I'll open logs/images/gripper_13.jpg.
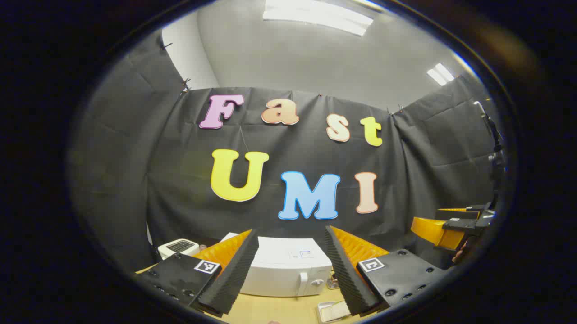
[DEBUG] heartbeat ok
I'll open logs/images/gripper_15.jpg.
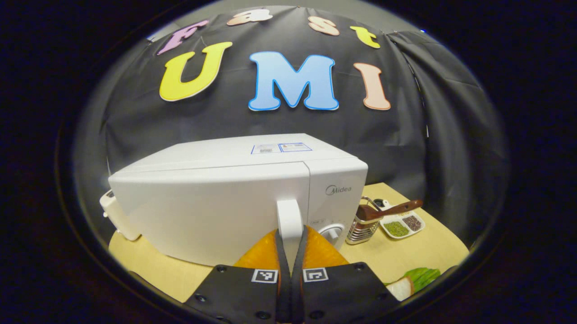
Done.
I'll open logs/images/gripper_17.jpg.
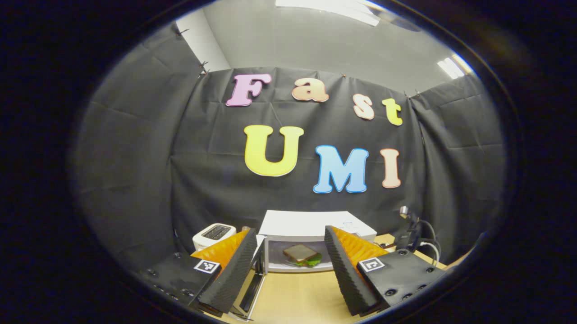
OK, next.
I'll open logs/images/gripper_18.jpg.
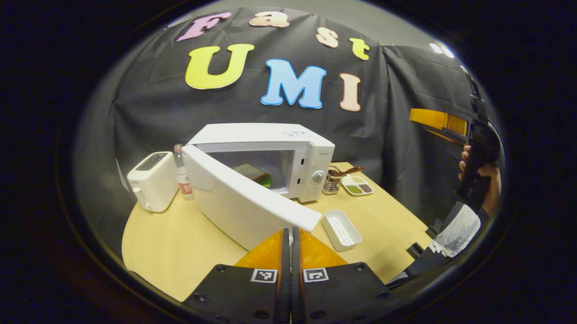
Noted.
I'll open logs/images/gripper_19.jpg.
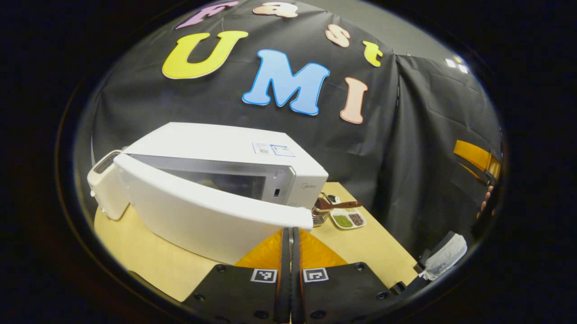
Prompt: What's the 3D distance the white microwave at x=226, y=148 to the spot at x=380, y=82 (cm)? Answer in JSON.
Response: {"value_cm": 98.0}

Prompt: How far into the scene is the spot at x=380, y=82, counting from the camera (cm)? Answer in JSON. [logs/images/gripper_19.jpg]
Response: {"value_cm": 63.8}

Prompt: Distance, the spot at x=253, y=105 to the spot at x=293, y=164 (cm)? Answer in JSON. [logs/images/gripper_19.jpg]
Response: {"value_cm": 39.7}

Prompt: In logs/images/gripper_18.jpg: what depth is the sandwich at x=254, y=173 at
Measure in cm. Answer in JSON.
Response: {"value_cm": 55.1}

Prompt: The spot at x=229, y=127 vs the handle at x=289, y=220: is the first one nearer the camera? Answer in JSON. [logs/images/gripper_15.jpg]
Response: {"value": false}

